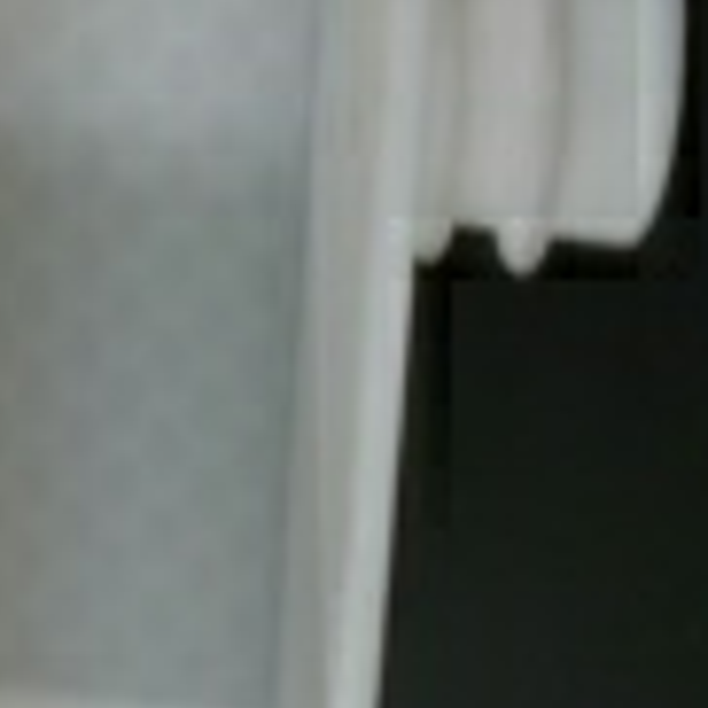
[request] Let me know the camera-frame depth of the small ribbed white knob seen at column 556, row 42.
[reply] Around 11.8 cm.
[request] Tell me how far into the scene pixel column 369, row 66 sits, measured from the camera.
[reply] Maybe 12.1 cm.
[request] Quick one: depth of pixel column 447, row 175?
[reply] Somewhere near 12.0 cm.
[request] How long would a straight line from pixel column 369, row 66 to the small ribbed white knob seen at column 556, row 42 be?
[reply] I'd say 1.8 cm.
